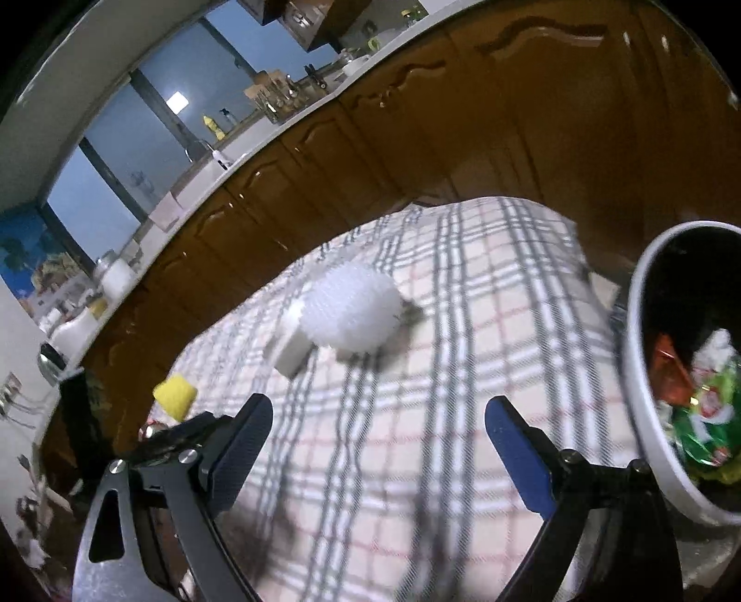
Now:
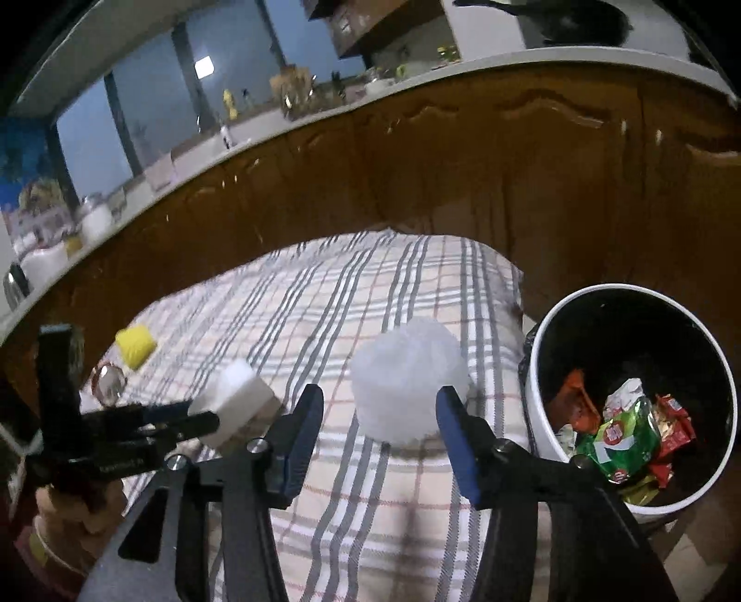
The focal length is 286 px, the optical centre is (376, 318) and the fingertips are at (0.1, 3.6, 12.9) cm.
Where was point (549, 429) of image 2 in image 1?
[659, 427]
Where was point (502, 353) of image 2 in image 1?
[590, 340]
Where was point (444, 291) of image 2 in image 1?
[498, 268]
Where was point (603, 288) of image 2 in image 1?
[681, 229]
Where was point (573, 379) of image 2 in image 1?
[663, 347]
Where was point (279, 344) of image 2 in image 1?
[320, 373]
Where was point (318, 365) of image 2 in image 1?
[368, 393]
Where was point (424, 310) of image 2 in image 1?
[481, 300]
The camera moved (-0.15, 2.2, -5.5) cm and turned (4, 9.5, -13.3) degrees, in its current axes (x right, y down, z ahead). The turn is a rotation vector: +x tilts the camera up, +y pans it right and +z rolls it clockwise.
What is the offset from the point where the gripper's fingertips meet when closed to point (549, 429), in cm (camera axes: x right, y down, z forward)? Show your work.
Same point in image 1: (659, 427)
Lens distortion: too large to triangulate
Depth ≈ 13.2 cm
Right of the camera ≈ 9.8 cm
Down from the camera ≈ 6.3 cm
Offset = (right, down, depth) - fingertips = (9.8, 6.3, 13.2) - (0.1, 3.6, 12.9) = (9.7, 2.7, 0.3) cm
Between the fingers? no
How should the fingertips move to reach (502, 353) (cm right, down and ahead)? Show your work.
Same point in image 1: (590, 340)
Lens distortion: too large to triangulate
Depth ≈ 20.6 cm
Right of the camera ≈ 9.7 cm
Down from the camera ≈ 2.7 cm
Offset = (right, down, depth) - fingertips = (9.7, 2.7, 20.6) - (0.1, 3.6, 12.9) = (9.6, -0.9, 7.7) cm
Between the fingers? no
